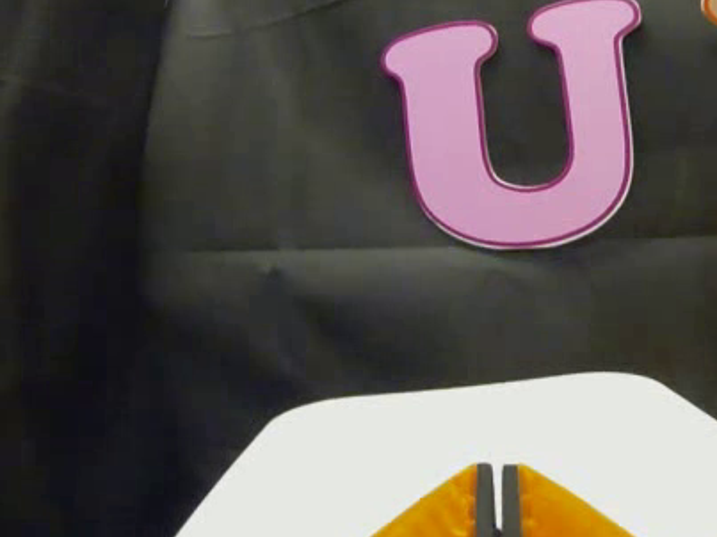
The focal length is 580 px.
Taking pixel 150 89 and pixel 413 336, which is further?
pixel 150 89

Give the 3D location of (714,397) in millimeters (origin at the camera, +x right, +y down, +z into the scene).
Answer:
(375, 176, 513)

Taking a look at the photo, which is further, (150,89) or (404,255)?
(150,89)

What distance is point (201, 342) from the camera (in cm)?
85.2

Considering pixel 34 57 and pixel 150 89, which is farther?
pixel 150 89

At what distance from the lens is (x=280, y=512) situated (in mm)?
182

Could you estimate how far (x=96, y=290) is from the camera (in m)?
0.754

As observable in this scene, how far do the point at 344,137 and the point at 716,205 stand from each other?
1.506 feet

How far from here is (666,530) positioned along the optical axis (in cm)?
12.9

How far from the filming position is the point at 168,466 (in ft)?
2.812

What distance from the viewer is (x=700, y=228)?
1.599ft

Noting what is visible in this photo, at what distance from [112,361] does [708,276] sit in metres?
0.794

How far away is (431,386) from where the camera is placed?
0.696 meters

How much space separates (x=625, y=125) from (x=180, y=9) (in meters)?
0.732

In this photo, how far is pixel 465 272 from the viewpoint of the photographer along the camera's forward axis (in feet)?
2.118

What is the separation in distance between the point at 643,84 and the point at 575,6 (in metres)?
0.127

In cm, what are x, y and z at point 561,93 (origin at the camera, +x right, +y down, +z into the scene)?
(21.1, -21.2, 54.2)
